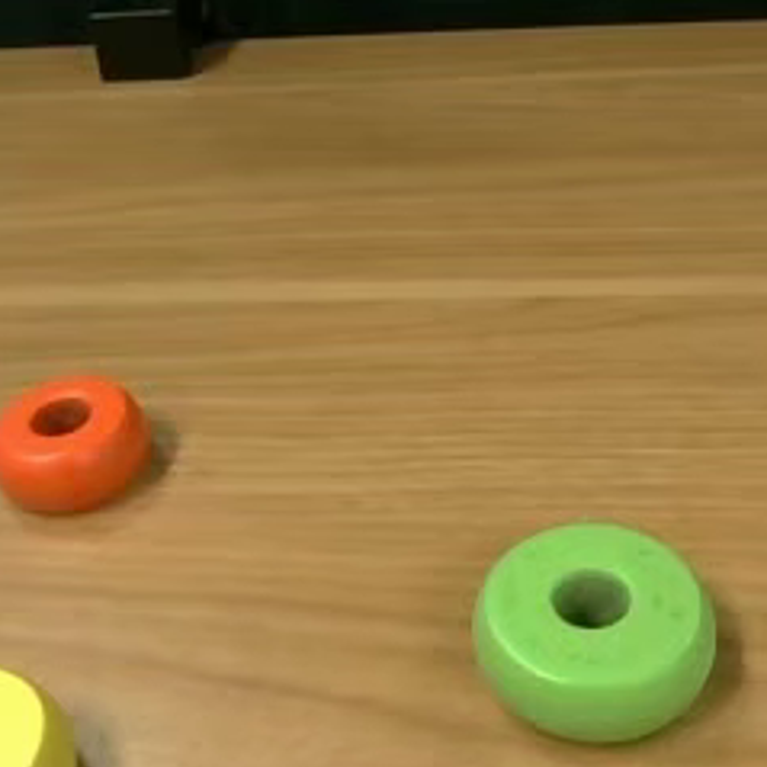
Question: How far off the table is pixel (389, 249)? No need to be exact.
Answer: It's 0 cm up.

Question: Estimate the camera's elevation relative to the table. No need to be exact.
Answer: It's 23 cm up.

